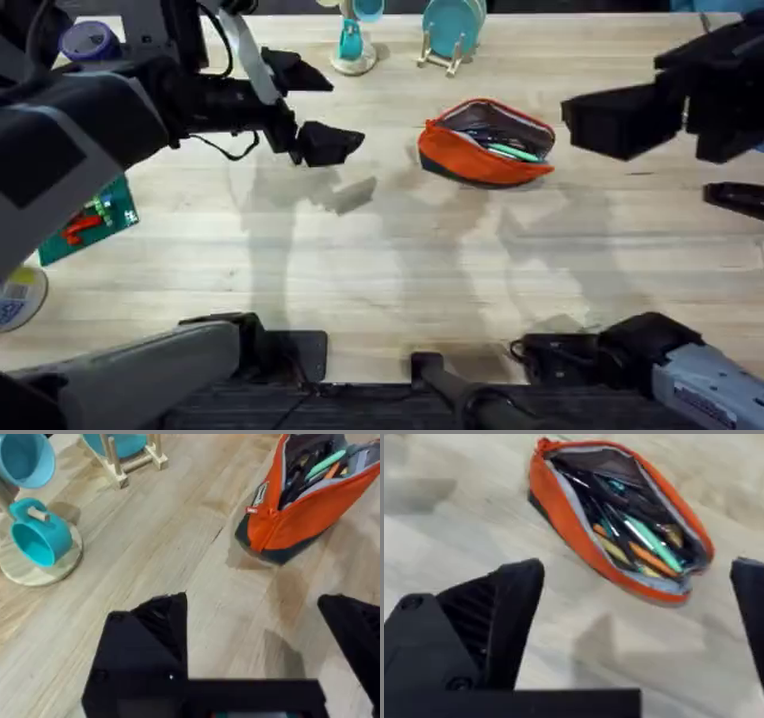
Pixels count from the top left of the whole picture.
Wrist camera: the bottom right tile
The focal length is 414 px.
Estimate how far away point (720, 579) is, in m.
0.491
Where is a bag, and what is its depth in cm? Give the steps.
Location: (619, 517)
Edges: (542, 438), (690, 585)
Size in the image = √((690 - 542)² + (585 - 438)²) = 209 px
Real size ≈ 22.1 cm
Depth = focal length × real size / size in the image = 414 × 22.1 / 209 = 43.8 cm
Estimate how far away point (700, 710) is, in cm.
45.4
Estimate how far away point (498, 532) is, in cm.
48.2
